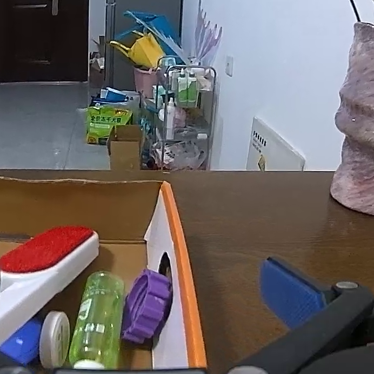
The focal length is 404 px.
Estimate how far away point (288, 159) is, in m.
1.144
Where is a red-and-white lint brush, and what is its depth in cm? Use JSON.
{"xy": [42, 266], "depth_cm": 26.8}
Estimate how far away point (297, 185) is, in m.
0.539
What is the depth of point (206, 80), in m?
1.908
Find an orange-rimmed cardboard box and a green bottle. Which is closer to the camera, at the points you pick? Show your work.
Orange-rimmed cardboard box: pixel (175, 233), depth: about 29.1 cm
Green bottle: pixel (97, 318), depth: about 25.7 cm
Depths: 25.7 < 29.1
Answer: green bottle
